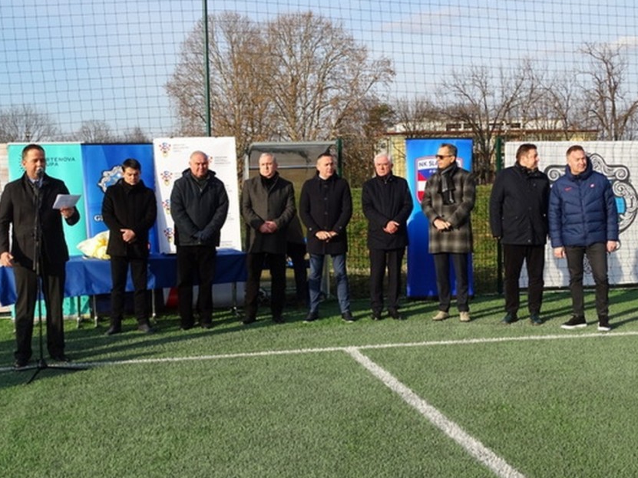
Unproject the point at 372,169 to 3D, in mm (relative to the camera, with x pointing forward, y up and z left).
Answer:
(15265, 1345, -1033)

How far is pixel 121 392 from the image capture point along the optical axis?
5.83 meters

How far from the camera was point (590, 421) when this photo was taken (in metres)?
5.00

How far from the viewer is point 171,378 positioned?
20.5 ft

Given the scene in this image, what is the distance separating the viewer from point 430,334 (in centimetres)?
796

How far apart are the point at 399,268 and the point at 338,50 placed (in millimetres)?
19158

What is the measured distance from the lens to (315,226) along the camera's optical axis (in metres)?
8.87

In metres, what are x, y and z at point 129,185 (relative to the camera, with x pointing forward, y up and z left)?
(8.50, 0.58, 2.05)

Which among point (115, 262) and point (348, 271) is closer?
point (115, 262)

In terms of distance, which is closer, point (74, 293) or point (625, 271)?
point (74, 293)

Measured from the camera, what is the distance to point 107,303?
359 inches

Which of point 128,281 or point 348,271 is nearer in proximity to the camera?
point 128,281

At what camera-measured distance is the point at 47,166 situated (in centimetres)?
939

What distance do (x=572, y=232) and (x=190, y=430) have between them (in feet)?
16.2

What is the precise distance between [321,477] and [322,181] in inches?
202

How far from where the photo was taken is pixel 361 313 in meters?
9.35

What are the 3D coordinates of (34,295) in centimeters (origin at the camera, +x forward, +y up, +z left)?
(683, -49, 247)

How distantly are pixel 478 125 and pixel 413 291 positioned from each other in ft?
72.5

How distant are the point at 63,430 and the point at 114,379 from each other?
129 centimetres

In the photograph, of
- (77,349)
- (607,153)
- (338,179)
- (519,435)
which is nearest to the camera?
(519,435)

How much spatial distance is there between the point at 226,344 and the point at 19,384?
2.06 metres

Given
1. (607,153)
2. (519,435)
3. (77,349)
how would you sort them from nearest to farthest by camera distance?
(519,435), (77,349), (607,153)

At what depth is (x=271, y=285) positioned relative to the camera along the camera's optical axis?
9.16 metres
